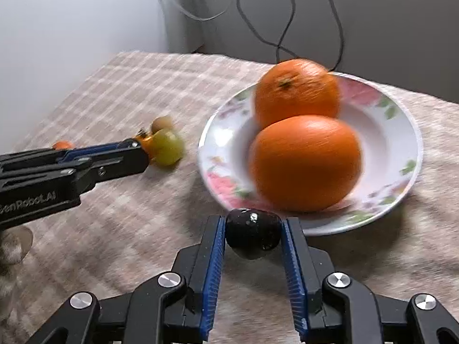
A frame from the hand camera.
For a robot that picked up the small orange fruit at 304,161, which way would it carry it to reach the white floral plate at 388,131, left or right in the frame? right
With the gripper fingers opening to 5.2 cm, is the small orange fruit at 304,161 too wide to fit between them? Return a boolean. true
